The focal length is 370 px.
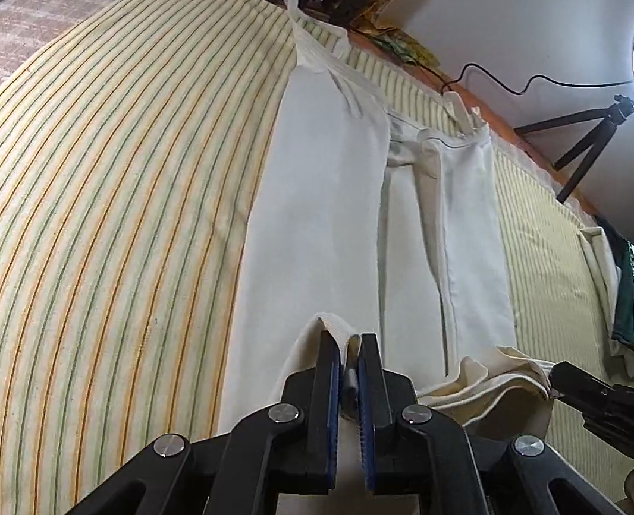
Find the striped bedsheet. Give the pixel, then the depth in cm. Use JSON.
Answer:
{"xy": [69, 191], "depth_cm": 15.2}

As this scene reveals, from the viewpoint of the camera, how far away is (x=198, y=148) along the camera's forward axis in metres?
0.20

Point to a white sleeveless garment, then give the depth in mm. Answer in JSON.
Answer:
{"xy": [319, 191], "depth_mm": 216}

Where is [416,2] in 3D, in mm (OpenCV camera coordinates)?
(120, -322, 366)

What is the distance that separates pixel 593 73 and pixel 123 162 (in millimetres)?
589

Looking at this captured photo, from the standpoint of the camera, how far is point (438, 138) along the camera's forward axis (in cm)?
30.0

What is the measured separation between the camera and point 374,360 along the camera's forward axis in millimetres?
108

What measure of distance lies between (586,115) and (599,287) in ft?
0.87

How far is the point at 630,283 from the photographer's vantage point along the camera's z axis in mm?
349

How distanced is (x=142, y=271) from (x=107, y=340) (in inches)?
1.43

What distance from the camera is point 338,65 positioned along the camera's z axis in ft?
0.89

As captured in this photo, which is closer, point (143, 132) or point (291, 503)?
point (291, 503)

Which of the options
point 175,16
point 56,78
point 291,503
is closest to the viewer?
point 291,503

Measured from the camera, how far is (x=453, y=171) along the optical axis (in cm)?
30.1

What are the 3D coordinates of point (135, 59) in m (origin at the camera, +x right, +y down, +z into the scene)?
(-0.128, -0.135, 0.204)

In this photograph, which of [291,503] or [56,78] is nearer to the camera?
[291,503]

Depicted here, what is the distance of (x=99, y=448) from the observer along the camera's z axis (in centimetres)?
11.4

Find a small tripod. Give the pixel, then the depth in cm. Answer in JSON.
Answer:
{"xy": [595, 139], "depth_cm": 41.5}

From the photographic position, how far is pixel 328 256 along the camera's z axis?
199 millimetres

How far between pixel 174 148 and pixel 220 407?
140mm
